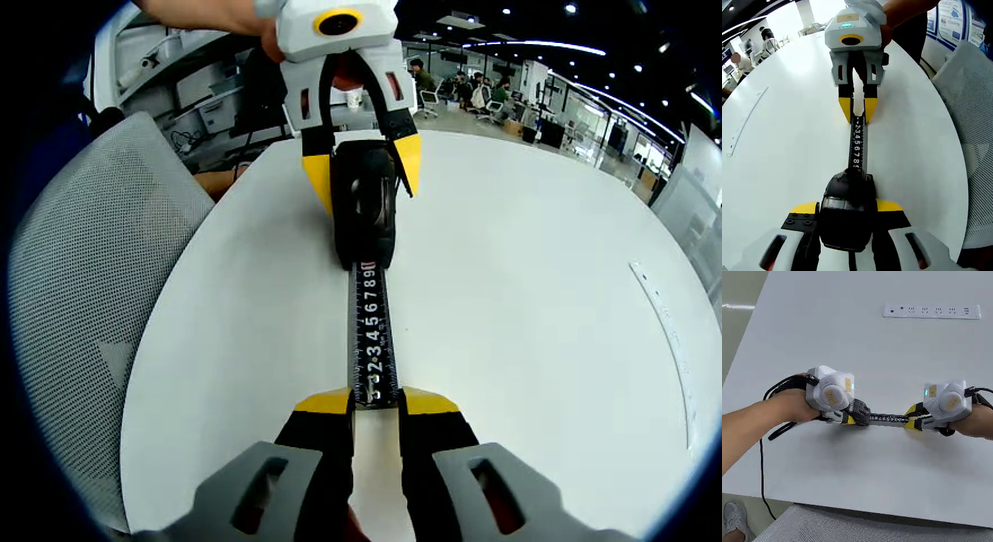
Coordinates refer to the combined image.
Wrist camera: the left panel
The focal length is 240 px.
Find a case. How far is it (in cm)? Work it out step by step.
Pixel: (366, 216)
Edges: (333, 205), (395, 204)
Size in pixels = sqrt((395 - 333)^2 + (205 - 204)^2) = 62 px
Physical size ≈ 4.4 cm
Depth = focal length * physical size / size in pixels = 240 * 4.4 / 62 = 17.0 cm
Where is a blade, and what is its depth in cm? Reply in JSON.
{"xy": [373, 334], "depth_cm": 13.5}
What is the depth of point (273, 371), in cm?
13.3
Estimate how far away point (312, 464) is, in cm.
5.0
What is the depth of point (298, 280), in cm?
18.1
